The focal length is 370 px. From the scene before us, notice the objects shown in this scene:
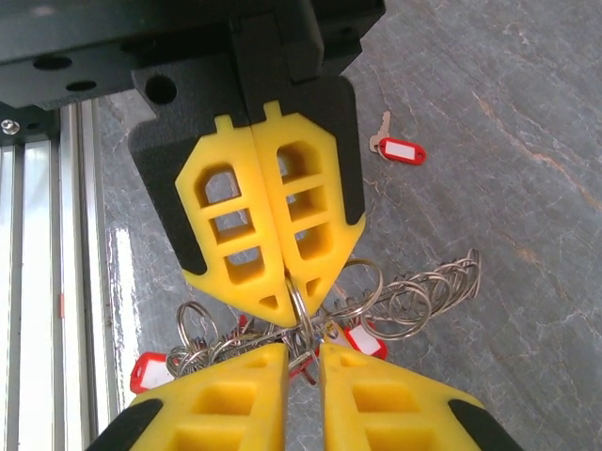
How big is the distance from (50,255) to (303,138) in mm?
295

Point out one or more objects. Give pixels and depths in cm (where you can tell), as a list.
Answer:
- keys (361, 339)
- lone key (394, 147): 35.8 cm

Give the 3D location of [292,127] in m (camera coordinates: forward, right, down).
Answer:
(0.090, -0.003, -0.023)

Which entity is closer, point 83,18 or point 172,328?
point 83,18

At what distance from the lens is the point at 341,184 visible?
0.329ft

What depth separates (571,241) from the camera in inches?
13.48

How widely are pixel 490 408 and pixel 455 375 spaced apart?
34 millimetres

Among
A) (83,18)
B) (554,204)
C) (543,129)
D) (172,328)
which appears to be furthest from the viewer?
(543,129)

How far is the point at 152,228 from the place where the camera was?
0.312m

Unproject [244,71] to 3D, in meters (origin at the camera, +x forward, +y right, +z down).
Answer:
(0.081, -0.013, -0.033)

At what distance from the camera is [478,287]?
31.3cm

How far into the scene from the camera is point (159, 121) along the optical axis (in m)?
0.081

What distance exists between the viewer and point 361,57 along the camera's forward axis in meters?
0.404

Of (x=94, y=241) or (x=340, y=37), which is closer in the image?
(x=340, y=37)

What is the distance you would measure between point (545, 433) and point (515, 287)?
0.112 m

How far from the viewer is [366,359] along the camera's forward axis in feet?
0.262

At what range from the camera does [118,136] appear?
34.1 centimetres

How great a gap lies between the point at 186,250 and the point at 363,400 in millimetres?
55
